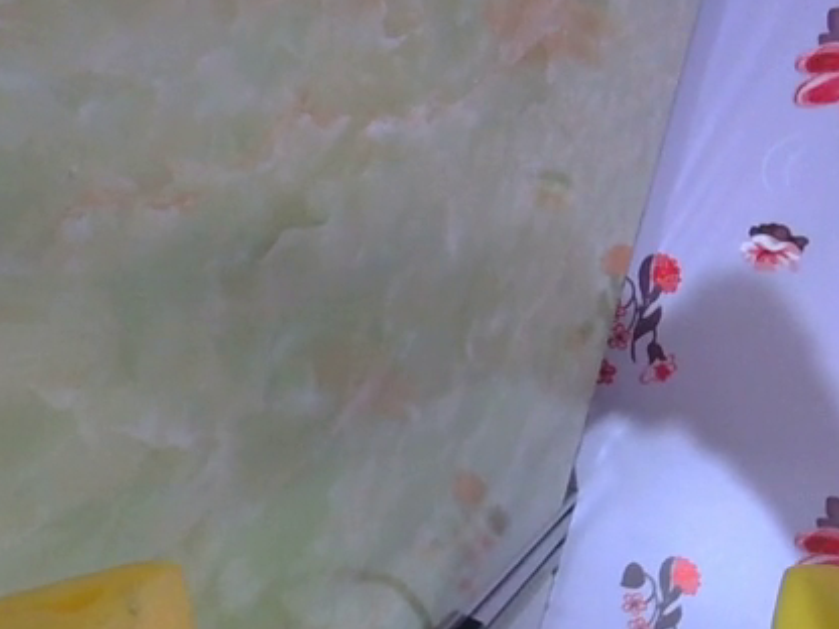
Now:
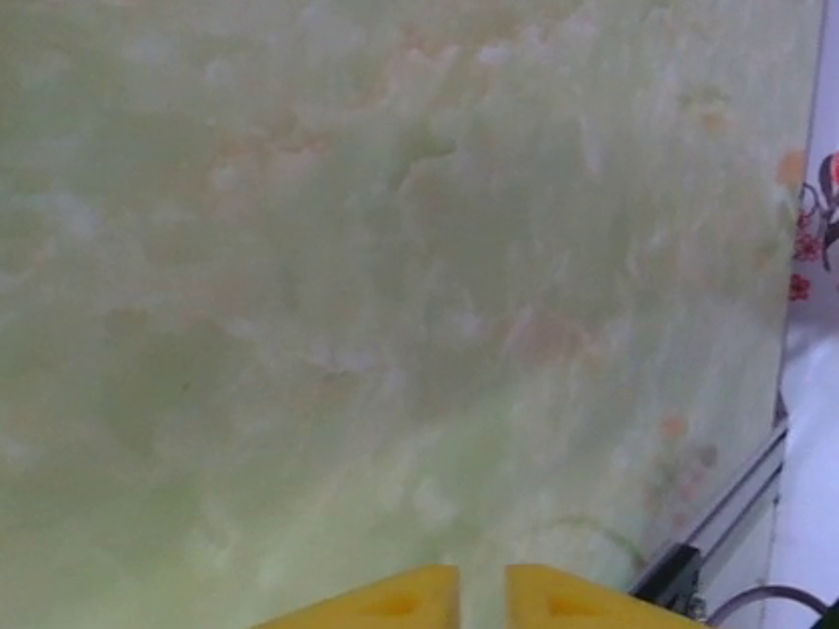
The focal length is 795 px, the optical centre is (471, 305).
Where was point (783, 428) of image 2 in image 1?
[571, 503]
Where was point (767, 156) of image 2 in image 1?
[601, 250]
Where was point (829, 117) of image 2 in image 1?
[656, 221]
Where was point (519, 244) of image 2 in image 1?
[370, 321]
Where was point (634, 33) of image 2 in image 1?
[511, 124]
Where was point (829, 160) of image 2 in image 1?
[650, 259]
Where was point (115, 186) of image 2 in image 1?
out of view
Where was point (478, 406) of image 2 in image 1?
[302, 483]
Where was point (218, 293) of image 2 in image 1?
[45, 358]
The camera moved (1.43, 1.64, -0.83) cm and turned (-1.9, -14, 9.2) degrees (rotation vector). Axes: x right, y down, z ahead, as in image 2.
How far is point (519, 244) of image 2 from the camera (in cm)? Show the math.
Match in image 1: (370, 321)
Lens distortion: small
Without the rotation = (370, 321) rotated by (1.9, 14, -9.2) degrees = (566, 295)
Shift in y = 295 - 244 = 51 px
Pixels from centre = 295 - 305 = -10 px
Depth = (focal length · move down - pixels from centre · move ahead) / shift = (795 · 1.64 - (-10) · (-0.83)) / 51 = (1303.8 - 8.3) / 51 = 1295.5 / 51 = 25.4 cm
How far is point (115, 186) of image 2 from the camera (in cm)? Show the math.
Match in image 1: out of view, so can't triangulate
Estimated depth ≈ 14.3 cm
